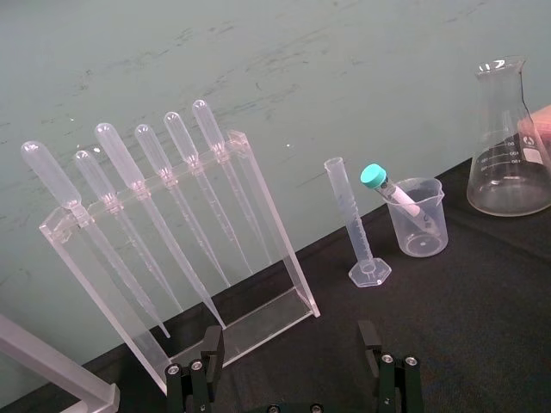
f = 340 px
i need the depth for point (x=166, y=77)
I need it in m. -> 0.538m
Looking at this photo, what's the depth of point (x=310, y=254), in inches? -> 16.0in
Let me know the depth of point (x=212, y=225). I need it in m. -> 0.623m
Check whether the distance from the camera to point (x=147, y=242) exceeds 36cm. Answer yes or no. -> yes
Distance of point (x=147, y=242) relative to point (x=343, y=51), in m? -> 0.486m
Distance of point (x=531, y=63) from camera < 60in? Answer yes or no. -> yes
